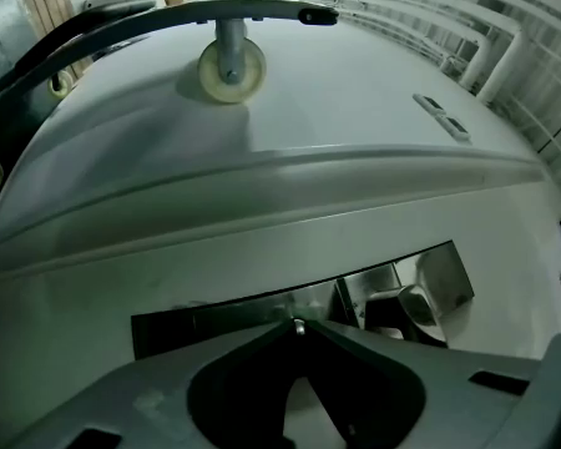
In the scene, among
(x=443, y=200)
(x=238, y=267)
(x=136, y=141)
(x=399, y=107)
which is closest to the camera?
(x=238, y=267)

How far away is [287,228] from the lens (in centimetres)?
16.9

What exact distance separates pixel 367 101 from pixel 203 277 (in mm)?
479

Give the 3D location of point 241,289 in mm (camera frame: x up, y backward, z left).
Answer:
(-51, -142, 31)

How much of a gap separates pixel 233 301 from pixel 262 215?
0.308ft

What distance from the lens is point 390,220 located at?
0.579 ft

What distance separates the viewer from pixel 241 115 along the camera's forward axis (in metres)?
0.32

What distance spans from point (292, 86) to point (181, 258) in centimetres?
43.2

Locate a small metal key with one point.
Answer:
[297,327]

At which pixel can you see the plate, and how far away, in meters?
[228,324], 0.122 meters

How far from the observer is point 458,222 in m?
0.18

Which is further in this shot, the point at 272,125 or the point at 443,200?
the point at 272,125

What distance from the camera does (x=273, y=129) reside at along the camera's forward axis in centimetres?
29.8

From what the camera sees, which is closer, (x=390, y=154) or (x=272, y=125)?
(x=390, y=154)

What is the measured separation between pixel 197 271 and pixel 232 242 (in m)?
0.04

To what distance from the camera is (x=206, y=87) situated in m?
0.29

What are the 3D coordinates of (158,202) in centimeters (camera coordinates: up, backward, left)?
(2.5, -19.8, 13.9)

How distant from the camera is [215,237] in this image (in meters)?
0.17

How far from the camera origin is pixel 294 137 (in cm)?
28.7
